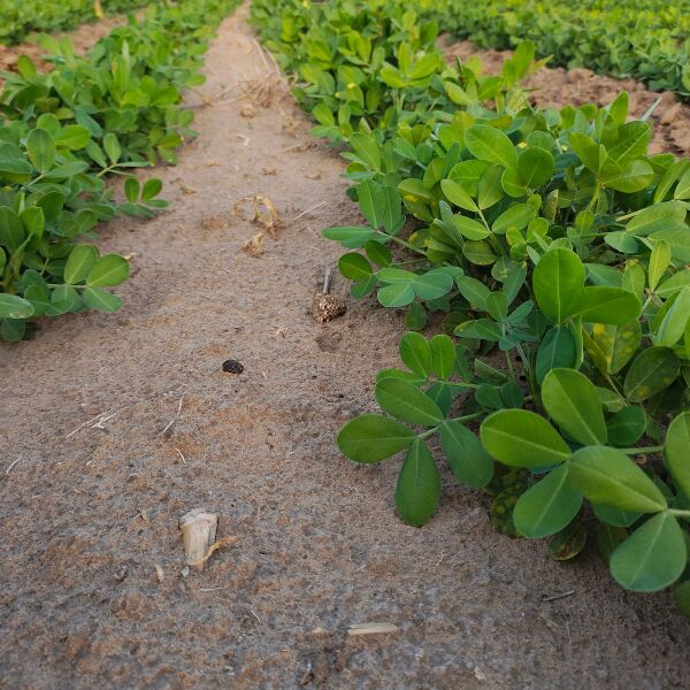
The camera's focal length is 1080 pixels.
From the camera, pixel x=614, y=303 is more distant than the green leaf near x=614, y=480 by 7.0 cm.
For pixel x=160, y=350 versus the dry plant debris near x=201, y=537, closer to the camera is the dry plant debris near x=201, y=537.
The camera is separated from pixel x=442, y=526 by 57.1 cm.
